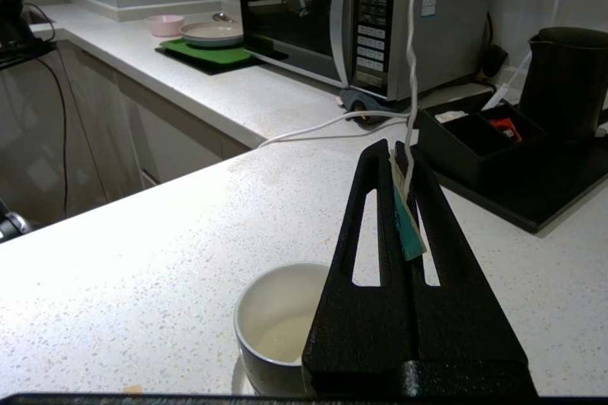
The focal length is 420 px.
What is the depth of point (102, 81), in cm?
122.5
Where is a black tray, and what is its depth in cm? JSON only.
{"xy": [543, 188], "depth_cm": 57.6}
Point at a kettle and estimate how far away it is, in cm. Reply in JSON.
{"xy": [571, 86], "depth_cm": 61.6}
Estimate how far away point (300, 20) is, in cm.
85.0
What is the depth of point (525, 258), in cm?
47.7
